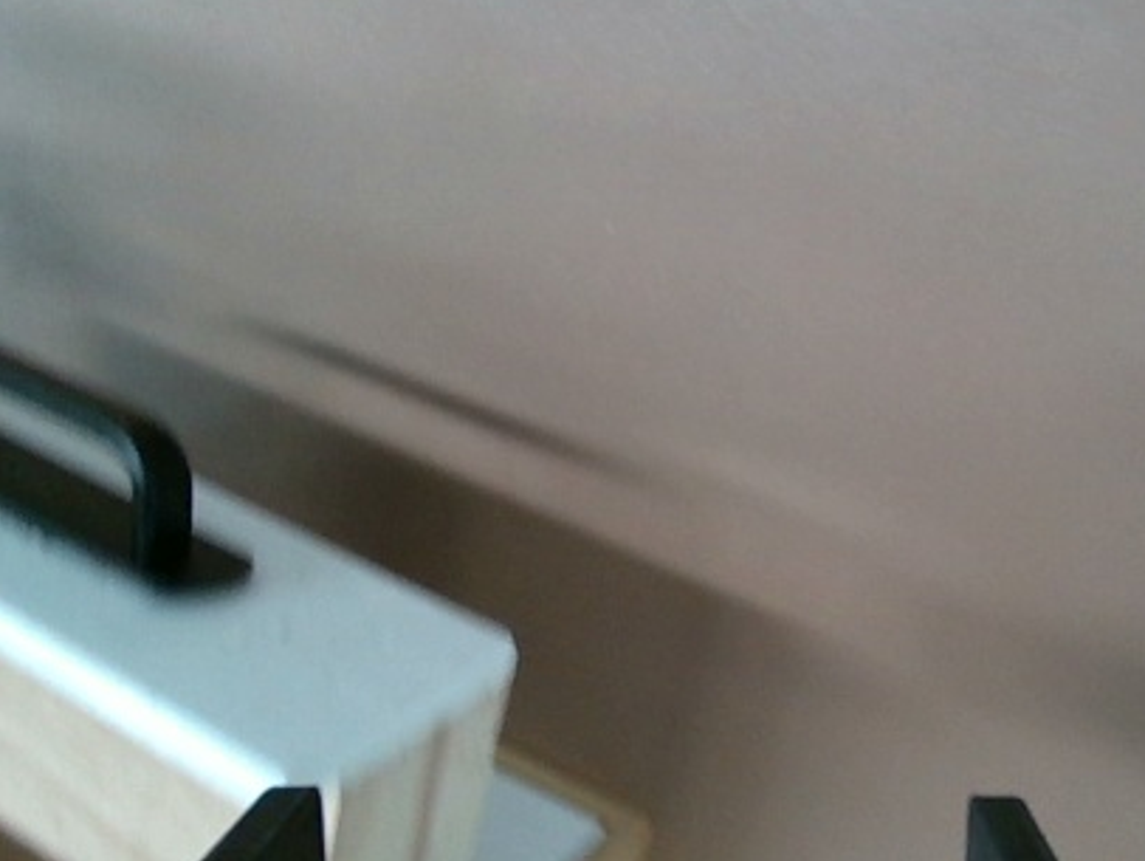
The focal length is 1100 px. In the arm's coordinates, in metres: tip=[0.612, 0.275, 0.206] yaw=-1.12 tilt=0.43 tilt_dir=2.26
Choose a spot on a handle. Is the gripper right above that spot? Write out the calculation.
Handle: at (150, 458)
Spot straight below the gripper: (941, 490)
Offset right in the image: about -0.162 m
Offset up in the image: about 0.030 m
Image right, in the arm's axes = (cos(yaw), sin(yaw)) = (cos(-1.12), sin(-1.12)) = (0.436, -0.900)
Image up, in the arm's axes = (-sin(yaw), cos(yaw)) = (0.900, 0.436)
Move = offset right * image right + offset up * image up = -0.162 * (0.436, -0.900) + 0.030 * (0.900, 0.436) = (-0.044, 0.159) m
New position = tip + move = (0.612, 0.275) + (-0.044, 0.159) = (0.568, 0.434) m
Distance to move = sqrt((-0.044)^2 + 0.159^2) = 0.165 m
Lined up (within 0.02 m)? 0.165 >= 0.02, so no
